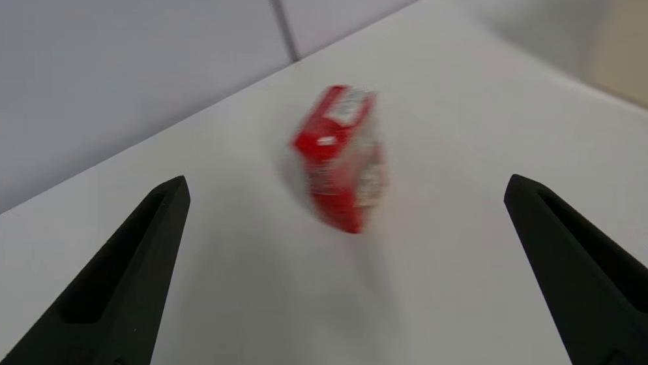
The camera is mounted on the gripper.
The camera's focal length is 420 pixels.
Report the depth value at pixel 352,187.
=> Approx. 243mm
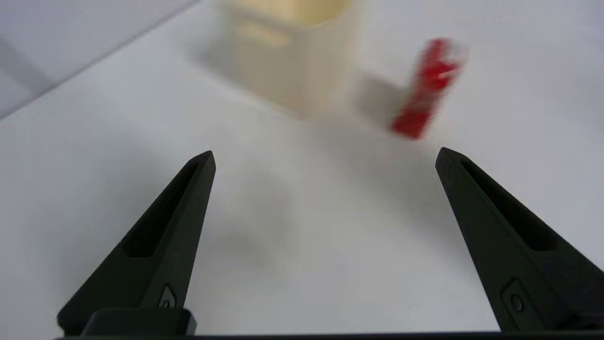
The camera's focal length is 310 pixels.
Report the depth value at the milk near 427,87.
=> Approx. 249mm
